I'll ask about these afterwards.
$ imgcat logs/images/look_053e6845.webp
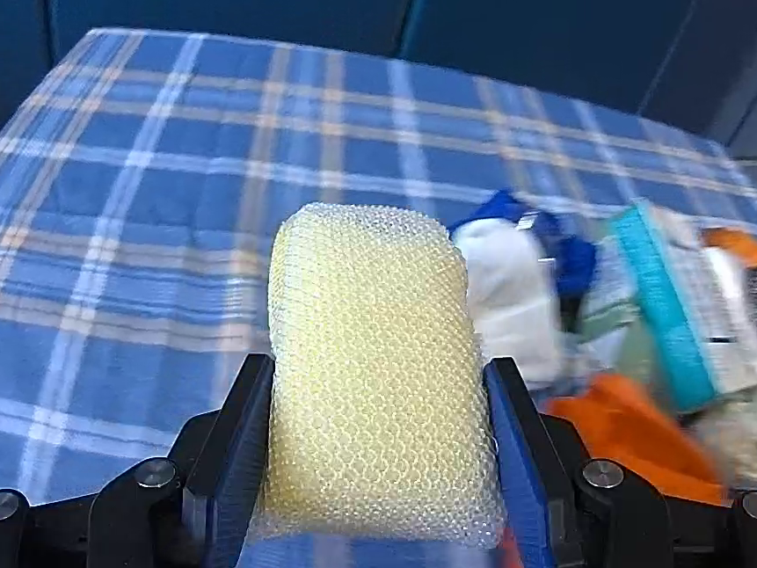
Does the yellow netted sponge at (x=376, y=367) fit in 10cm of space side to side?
yep
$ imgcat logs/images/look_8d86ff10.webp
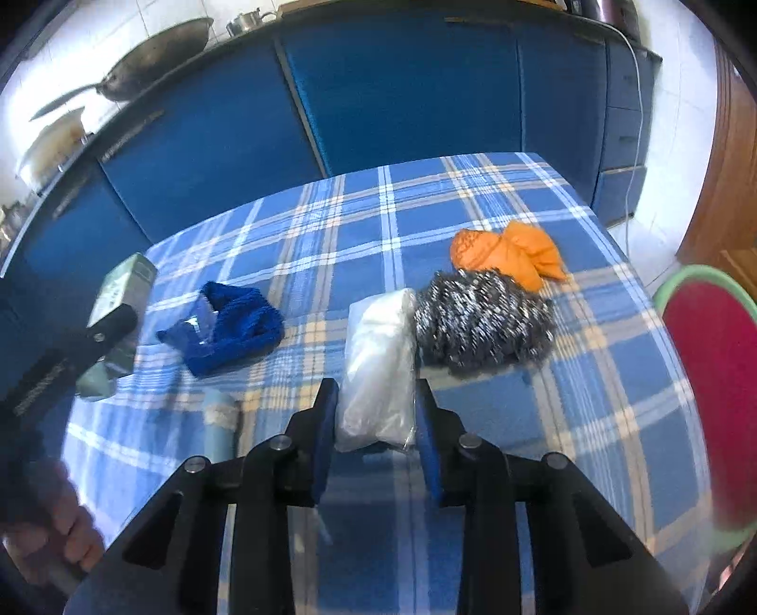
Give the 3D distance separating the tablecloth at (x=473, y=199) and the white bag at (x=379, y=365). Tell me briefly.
Straight line: 17.4cm.
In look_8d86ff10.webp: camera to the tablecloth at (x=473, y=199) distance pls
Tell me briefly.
Estimated at 21.5cm.
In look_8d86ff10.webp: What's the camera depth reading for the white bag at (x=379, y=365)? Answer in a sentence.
I'd say 10.7cm.
